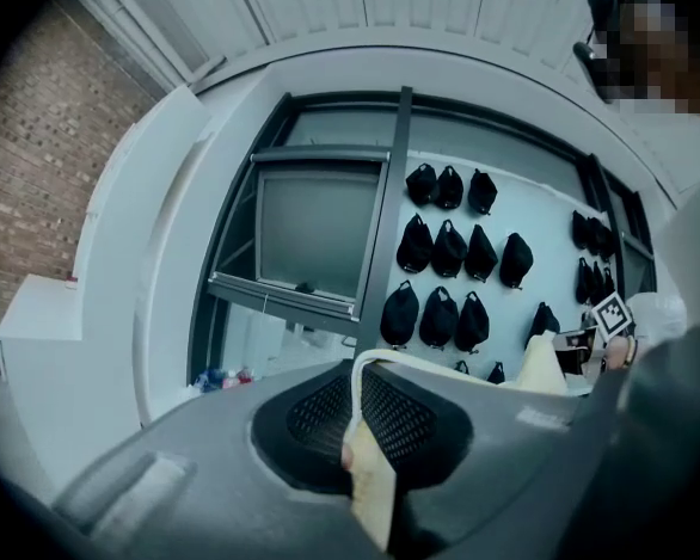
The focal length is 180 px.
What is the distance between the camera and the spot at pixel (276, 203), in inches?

Maybe 41.5 inches.

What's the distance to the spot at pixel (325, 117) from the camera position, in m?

About 1.099 meters from the camera.

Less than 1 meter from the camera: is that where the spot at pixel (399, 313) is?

Yes.

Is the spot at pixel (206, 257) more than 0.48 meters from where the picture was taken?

Yes.

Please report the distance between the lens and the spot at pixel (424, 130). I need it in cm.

That's 95.5 centimeters.

